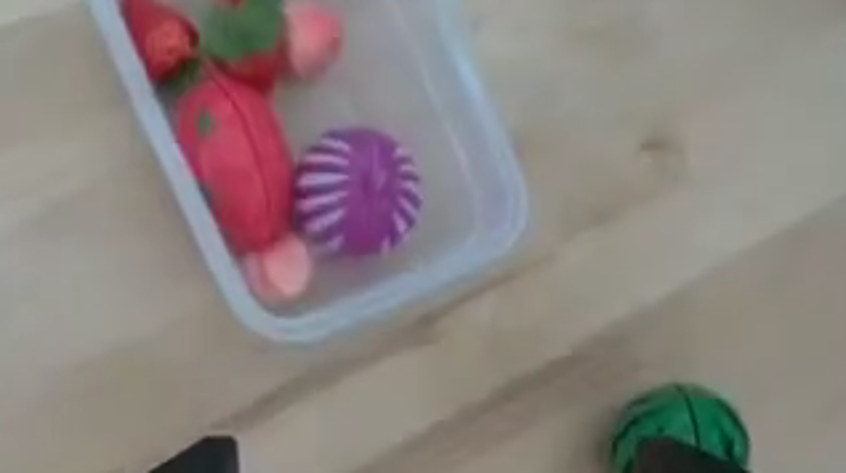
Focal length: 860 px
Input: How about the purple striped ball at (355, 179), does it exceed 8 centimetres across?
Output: no
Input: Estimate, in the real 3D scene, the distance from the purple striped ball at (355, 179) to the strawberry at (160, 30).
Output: Close to 9.8 centimetres.
